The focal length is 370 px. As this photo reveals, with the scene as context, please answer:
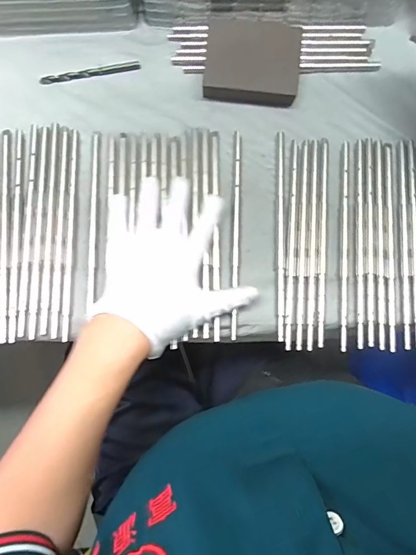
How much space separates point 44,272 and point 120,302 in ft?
0.304

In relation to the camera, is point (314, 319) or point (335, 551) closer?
point (335, 551)

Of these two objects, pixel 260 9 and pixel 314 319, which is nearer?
pixel 314 319

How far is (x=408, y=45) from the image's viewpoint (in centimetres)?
41.8

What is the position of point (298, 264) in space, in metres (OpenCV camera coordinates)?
(0.086, -0.012, 0.358)

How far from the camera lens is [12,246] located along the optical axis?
35.4 cm

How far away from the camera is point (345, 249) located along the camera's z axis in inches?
14.31

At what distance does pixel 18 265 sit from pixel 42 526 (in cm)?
21.4

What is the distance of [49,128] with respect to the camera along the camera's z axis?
0.382 metres

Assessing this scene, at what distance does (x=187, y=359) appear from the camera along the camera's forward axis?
0.532 m

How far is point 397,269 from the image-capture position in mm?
360

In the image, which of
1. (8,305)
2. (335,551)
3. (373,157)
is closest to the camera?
(335,551)

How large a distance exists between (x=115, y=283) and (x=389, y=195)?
281 millimetres

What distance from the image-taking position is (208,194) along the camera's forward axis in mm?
372

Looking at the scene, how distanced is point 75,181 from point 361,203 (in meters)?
0.285

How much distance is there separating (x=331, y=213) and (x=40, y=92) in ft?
1.071

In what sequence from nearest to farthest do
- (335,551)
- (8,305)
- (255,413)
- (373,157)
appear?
(335,551) → (255,413) → (8,305) → (373,157)

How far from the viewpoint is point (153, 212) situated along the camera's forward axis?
0.360m

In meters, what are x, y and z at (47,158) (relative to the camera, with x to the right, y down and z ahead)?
(-0.161, -0.119, 0.376)

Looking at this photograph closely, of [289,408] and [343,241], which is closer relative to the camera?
[289,408]

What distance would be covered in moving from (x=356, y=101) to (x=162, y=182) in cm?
22.8

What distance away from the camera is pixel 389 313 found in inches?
13.79

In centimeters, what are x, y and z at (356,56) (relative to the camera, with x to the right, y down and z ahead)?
(16.4, -24.4, 41.4)
